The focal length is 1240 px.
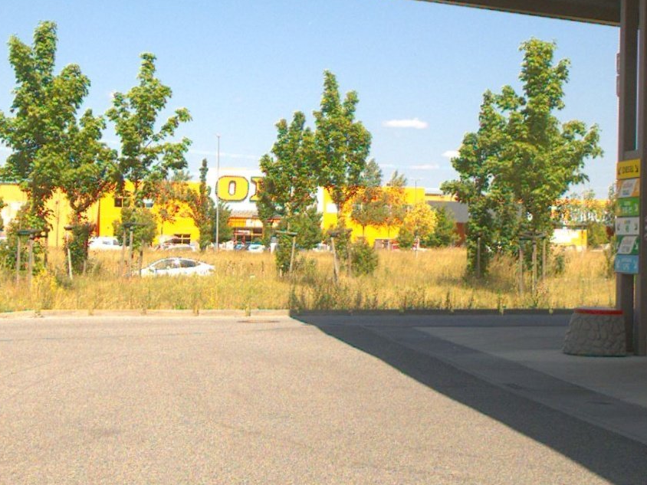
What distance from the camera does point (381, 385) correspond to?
1344cm

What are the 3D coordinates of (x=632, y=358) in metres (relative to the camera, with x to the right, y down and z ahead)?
(4.08, 1.47, 16.66)

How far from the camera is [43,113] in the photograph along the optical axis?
96.4 feet

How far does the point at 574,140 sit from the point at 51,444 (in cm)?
2454

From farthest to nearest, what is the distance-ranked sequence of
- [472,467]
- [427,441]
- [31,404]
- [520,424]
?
1. [31,404]
2. [520,424]
3. [427,441]
4. [472,467]

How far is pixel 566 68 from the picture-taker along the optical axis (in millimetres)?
31853

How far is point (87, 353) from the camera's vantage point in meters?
16.8

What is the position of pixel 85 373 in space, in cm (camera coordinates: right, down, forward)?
(-273, 144, 1412)

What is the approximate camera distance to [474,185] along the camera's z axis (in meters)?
39.7

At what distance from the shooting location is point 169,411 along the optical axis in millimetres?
11106

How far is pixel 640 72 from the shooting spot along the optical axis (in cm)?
1779

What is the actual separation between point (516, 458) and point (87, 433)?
10.9 feet

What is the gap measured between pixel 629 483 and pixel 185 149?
87.4 ft

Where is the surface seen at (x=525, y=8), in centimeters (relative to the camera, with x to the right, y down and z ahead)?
(368, -407, 2274)

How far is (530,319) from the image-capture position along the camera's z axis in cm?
2497

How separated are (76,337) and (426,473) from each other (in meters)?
12.9

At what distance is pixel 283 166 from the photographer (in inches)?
1528

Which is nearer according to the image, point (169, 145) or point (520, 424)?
point (520, 424)

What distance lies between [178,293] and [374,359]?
15.4 metres

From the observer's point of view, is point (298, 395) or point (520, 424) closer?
point (520, 424)

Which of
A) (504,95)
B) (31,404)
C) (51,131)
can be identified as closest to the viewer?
(31,404)

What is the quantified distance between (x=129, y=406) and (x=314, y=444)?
276 centimetres

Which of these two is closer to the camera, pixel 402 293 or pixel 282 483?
pixel 282 483
